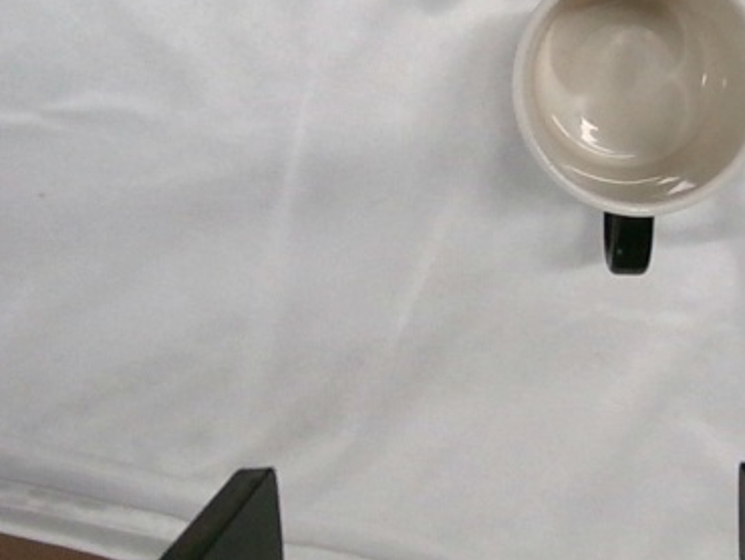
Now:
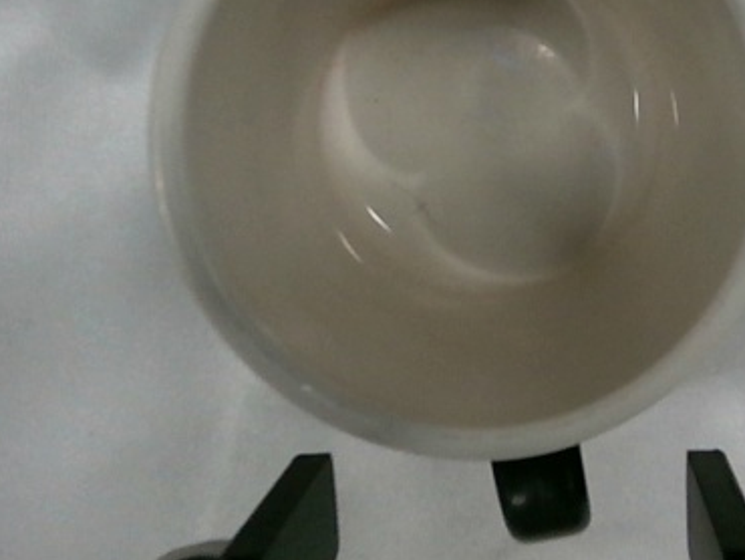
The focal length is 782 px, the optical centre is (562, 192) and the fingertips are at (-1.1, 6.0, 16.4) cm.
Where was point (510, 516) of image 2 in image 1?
[612, 255]
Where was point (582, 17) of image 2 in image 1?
[684, 29]
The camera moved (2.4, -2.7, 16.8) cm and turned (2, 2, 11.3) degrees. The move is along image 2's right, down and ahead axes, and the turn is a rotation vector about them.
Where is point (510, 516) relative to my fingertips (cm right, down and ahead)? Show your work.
Match in image 1: (612, 255)
Lens distortion: small
Without the rotation = (612, 255) rotated by (-2, -2, -11.3) degrees = (599, 274)
Shift in y = 274 − 516 = -242 px
Pixels from centre = 274 − 192 = 82 px
Depth = (focal length × move down − pixels from centre × move ahead) / shift = (782 × (-2.7) − 82 × 16.8) / (-242) = (-2111.4 − 1377.6) / (-242) = -3489 / (-242) = 14.4 cm
Right of the camera = (x − centre x) × depth / focal length = (510 − 562) × 14.4 / 782 = -1.0 cm
Down from the camera = (y − centre y) × depth / focal length = (516 − 192) × 14.4 / 782 = 6.0 cm
From the fingertips = (right, down, depth) − fingertips = (-1.0, 6.0, 14.4) − (-1.1, 6.0, 16.4) = (0.1, 0.0, -2.0) cm
Is that point where the fingertips would close? yes
